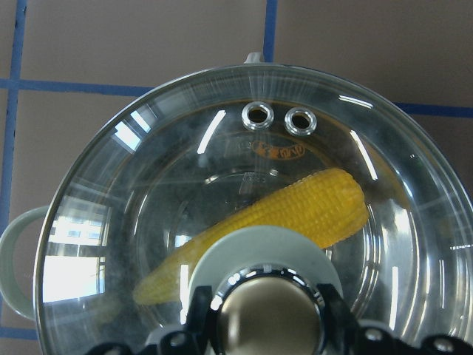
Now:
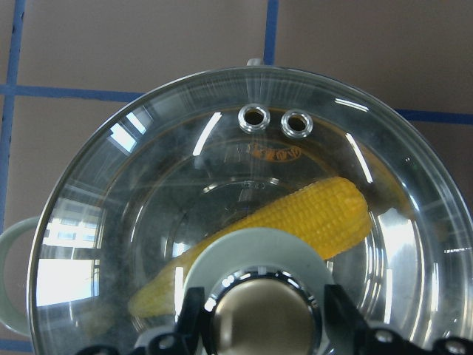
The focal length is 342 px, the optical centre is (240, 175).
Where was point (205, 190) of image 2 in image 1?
[206, 181]
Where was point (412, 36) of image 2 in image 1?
[410, 30]
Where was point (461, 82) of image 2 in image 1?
[459, 75]
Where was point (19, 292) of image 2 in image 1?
[25, 282]
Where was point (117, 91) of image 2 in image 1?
[119, 85]
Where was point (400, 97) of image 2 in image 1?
[399, 90]
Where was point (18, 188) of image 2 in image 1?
[22, 181]
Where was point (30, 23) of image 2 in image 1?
[33, 18]
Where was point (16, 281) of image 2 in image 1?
[22, 272]
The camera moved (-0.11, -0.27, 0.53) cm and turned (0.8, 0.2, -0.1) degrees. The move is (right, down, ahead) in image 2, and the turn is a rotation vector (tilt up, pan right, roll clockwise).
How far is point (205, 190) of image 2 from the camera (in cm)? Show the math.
Match in image 1: (206, 181)
Lens distortion: small
Corrected for the turn = (206, 181) rotated by (-0.8, -0.2, 0.1) degrees = (205, 186)
Shift in y = 186 - 190 = -4 px, too small to triangulate
Depth ≈ 24.7 cm
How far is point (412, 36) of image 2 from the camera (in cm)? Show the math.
Match in image 1: (410, 30)
Lens distortion: small
Corrected for the turn = (410, 30) rotated by (-0.8, -0.2, 0.1) degrees = (408, 36)
Shift in x = 408 - 412 = -4 px, too small to triangulate
Depth ≈ 32.4 cm
